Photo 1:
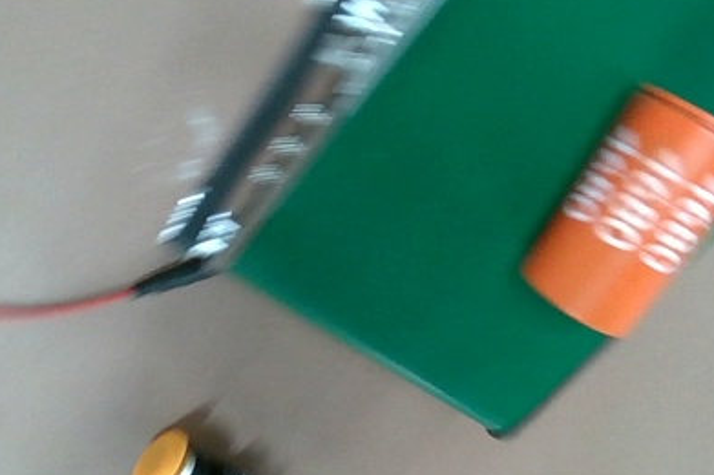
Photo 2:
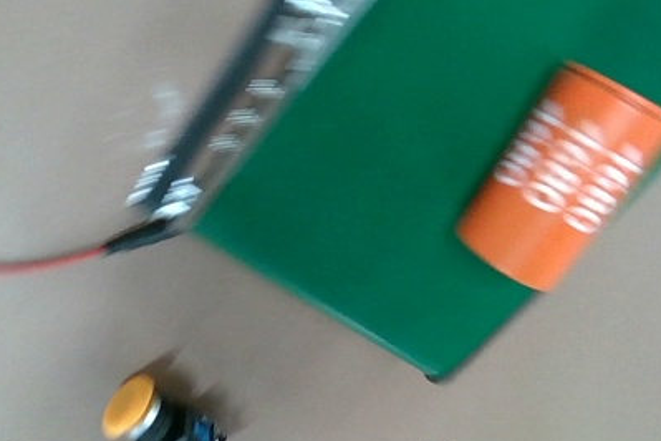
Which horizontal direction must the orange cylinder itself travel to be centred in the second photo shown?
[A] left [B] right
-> A
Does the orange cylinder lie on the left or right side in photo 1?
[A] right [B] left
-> A
